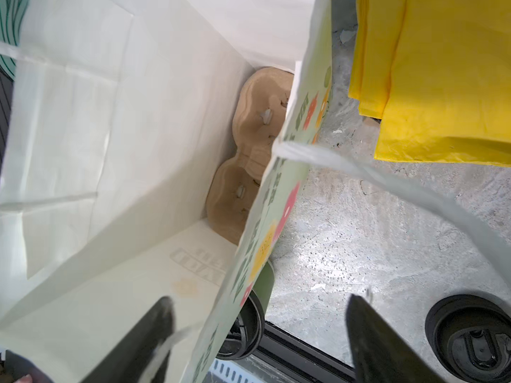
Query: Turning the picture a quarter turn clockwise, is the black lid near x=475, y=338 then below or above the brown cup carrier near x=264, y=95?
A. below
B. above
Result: A.
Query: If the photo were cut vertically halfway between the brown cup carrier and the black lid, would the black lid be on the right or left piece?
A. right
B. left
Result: A.
